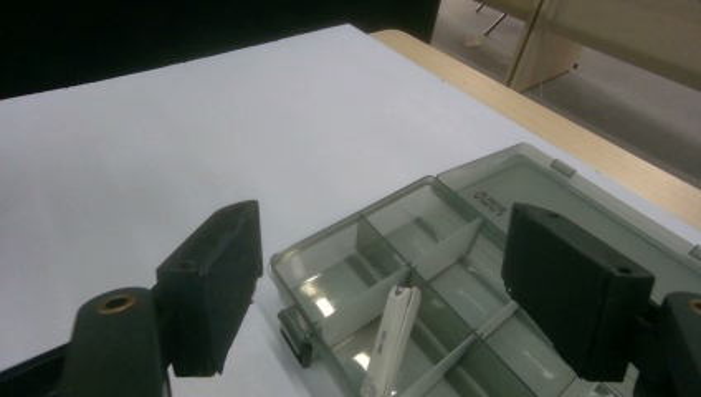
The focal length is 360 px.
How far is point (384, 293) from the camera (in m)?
0.200
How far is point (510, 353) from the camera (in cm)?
21.1
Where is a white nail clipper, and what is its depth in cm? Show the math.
Pixel: (405, 295)
Edges: (377, 337), (406, 346)
Size in pixels = √((406 − 377)² + (346 − 337)²) = 30 px
Real size ≈ 1.6 cm
Depth = focal length × real size / size in pixels = 360 × 1.6 / 30 = 19.2 cm
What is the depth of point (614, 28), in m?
1.194
